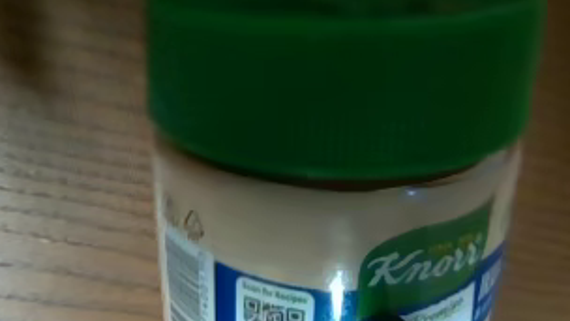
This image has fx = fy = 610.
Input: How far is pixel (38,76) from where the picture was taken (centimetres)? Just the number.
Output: 12.2
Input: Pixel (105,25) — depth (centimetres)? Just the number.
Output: 12.4
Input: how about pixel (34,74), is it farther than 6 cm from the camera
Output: yep
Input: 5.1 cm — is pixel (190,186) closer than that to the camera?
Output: nope
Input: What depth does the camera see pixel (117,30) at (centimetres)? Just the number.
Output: 12.6
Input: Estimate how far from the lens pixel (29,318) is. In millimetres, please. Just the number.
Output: 143
